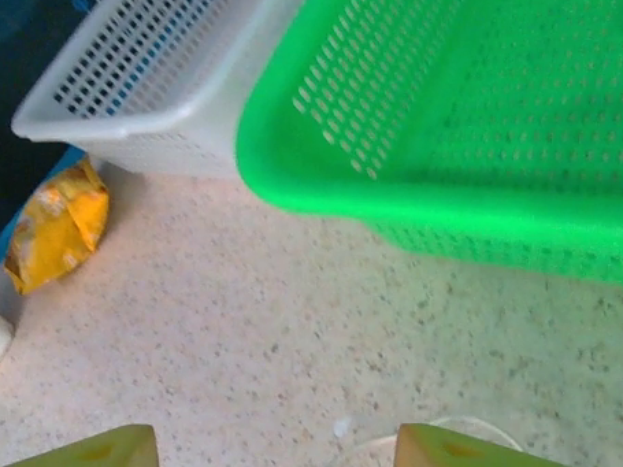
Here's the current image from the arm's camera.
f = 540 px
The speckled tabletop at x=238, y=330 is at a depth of 31.7 cm.
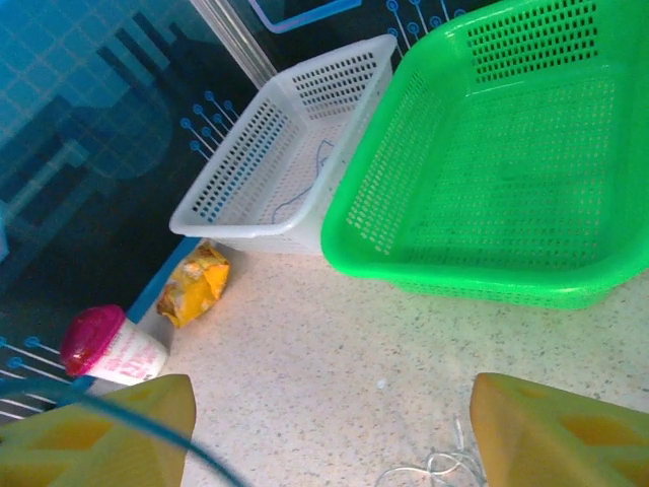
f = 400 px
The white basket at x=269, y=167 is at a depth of 67.1 cm.
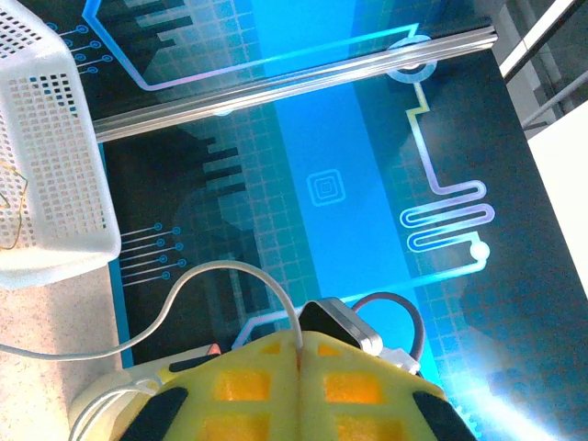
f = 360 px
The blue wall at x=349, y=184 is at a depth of 79.0 cm.
